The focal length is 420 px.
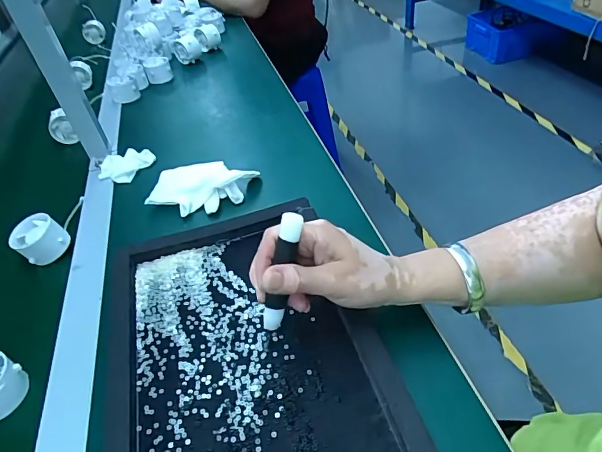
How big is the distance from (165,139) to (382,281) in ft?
1.608

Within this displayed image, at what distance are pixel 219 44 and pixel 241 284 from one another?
2.408ft

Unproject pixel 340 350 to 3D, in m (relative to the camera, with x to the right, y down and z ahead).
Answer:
(0.032, 0.103, 0.348)

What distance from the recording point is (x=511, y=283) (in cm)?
33.4

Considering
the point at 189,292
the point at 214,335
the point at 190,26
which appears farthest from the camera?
the point at 190,26

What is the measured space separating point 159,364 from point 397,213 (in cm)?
132.2

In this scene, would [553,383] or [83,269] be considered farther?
[553,383]

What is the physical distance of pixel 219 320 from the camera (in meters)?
0.387

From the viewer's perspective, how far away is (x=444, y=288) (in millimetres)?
341

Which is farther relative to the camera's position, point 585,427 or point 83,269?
point 83,269

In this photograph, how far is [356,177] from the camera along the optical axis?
174.2 cm

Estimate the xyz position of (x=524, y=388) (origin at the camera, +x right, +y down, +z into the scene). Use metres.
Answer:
(0.561, 0.409, 1.063)

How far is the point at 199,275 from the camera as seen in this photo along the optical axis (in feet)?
1.419

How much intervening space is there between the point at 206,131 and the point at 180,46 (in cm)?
31.6

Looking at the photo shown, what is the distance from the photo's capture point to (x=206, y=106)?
74.9 cm

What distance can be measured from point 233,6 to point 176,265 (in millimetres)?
971

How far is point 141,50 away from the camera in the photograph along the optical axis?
899mm

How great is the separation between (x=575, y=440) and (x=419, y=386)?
17.7cm

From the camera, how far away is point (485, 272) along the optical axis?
33.8 cm

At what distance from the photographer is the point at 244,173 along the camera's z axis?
1.776 ft

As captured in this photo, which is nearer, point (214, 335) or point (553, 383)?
point (214, 335)

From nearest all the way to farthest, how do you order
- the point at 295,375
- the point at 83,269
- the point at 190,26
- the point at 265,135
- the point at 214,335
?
the point at 295,375 < the point at 214,335 < the point at 83,269 < the point at 265,135 < the point at 190,26

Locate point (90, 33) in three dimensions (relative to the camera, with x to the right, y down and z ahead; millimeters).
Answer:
(-578, -530, 1163)
